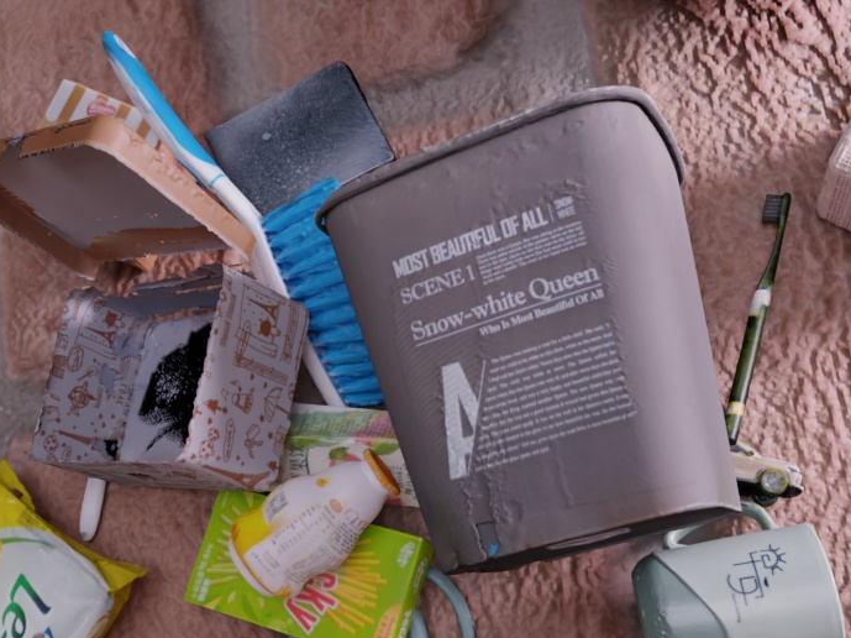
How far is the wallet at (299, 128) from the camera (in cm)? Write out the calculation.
Edges: (231, 180), (372, 108)
Physical size ≈ 11.6 cm
Size in pixels = √((372 - 231)² + (180 - 108)²) = 158 px
Focal length ≈ 1130 px
Distance from the camera = focal length · physical size / size in pixels = 1130 · 11.6 / 158 = 83.0 cm
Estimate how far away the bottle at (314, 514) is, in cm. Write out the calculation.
Edges: (238, 571), (391, 472)
Physical size ≈ 11.3 cm
Size in pixels = √((391 - 238)² + (571 - 472)²) = 182 px
Distance from the camera = focal length · physical size / size in pixels = 1130 · 11.3 / 182 = 70.2 cm
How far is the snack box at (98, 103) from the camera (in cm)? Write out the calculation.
Edges: (57, 89), (156, 259)
Physical size ≈ 14.4 cm
Size in pixels = √((156 - 57)² + (259 - 89)²) = 197 px
Distance from the camera = focal length · physical size / size in pixels = 1130 · 14.4 / 197 = 82.6 cm
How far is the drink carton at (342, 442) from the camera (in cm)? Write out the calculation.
Edges: (279, 474), (418, 503)
Physical size ≈ 9.4 cm
Size in pixels = √((418 - 279)² + (503 - 474)²) = 142 px
Distance from the camera = focal length · physical size / size in pixels = 1130 · 9.4 / 142 = 74.8 cm
